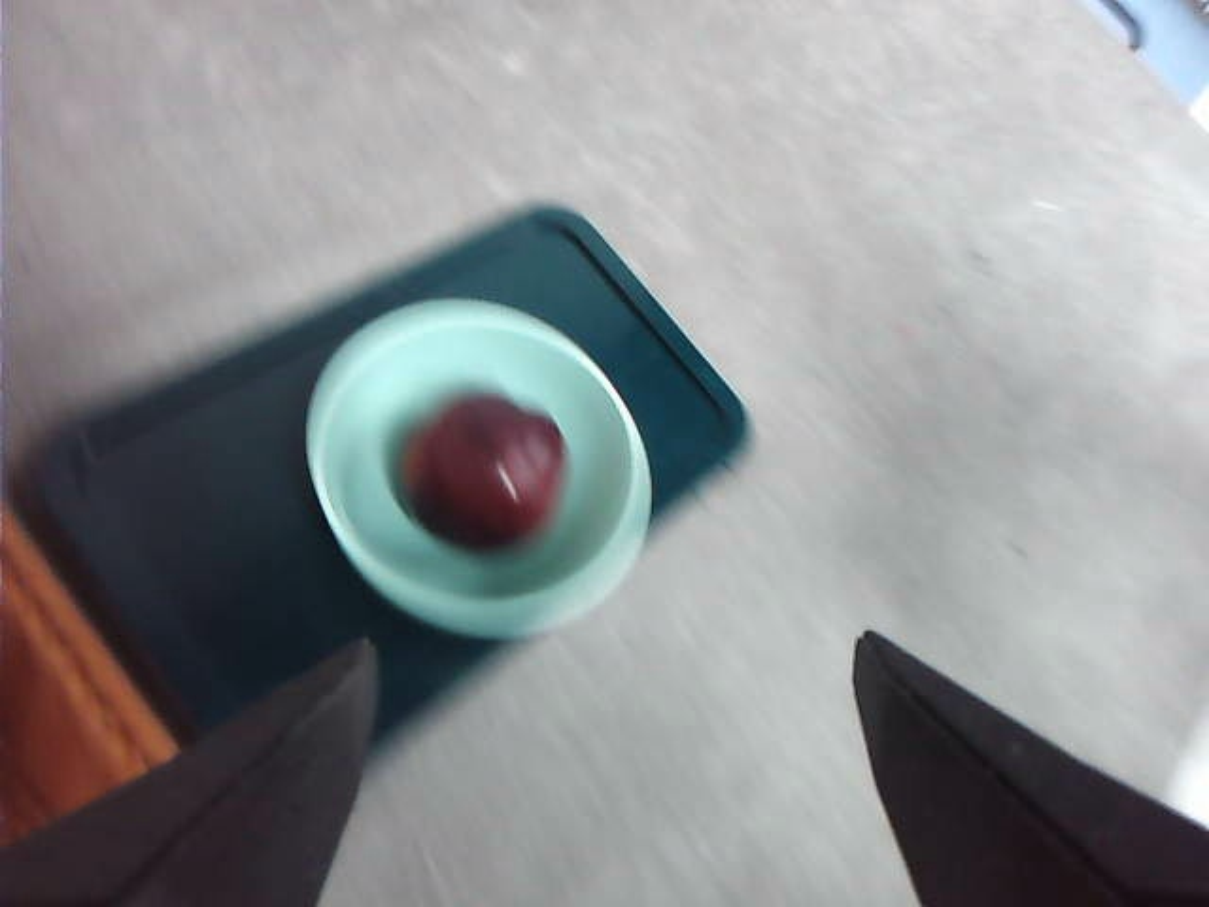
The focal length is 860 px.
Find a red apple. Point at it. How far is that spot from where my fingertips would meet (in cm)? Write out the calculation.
Where the fingertips would meet: pixel (625, 661), depth ≈ 12.3 cm
Red apple: pixel (484, 463), depth ≈ 31.6 cm
Forward = object depth - fingertip depth = 31.6 - 12.3 = 19.3 cm
Right of the fingertips ≈ -5.1 cm
Down from the fingertips ≈ -2.6 cm
Straight-line distance = √(forward² + right² + down²) = √(19.3² + (-5.1)² + (-2.6)²) = 20.1 cm
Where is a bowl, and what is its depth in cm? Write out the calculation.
Position in the image: (425, 354)
Edge pixels: (336, 537), (618, 396)
Size in the image = √((618 - 336)² + (537 - 396)²) = 315 px
Actual size ≈ 12.1 cm
Distance from the camera = focal length · actual size / size in the image = 860 · 12.1 / 315 = 33.0 cm
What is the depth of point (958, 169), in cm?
58.3
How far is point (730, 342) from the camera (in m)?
0.450
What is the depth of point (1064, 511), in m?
0.482
